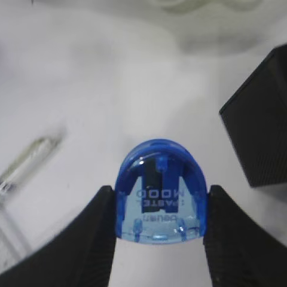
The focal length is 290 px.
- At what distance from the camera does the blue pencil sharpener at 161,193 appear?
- 11.0 cm.
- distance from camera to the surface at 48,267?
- 6.9 cm.
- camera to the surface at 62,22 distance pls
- 27.3 cm.
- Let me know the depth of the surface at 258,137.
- 20.1 cm.
